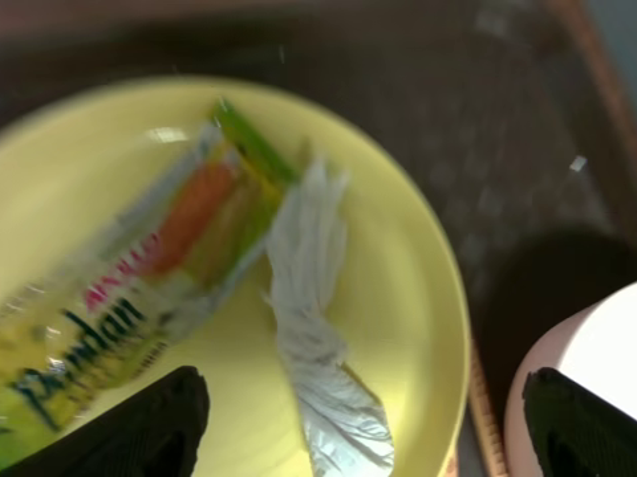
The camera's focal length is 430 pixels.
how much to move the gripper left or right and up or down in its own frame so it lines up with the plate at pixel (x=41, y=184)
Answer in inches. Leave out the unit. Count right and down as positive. (-4.3, -1.0)
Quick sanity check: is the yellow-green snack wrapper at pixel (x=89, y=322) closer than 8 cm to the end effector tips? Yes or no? No
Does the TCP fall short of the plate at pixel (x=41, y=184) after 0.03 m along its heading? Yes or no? Yes
